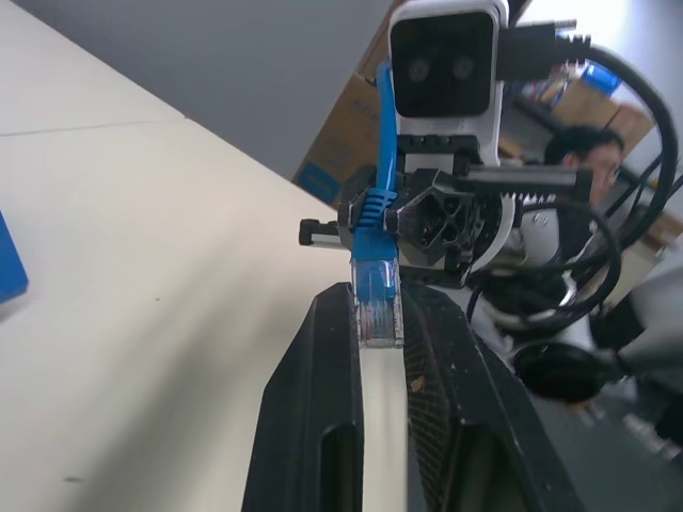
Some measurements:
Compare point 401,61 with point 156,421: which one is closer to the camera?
point 401,61
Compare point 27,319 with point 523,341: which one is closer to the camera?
point 27,319
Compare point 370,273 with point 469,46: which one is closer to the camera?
point 370,273
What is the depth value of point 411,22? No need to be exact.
15cm
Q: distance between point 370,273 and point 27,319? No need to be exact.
20cm
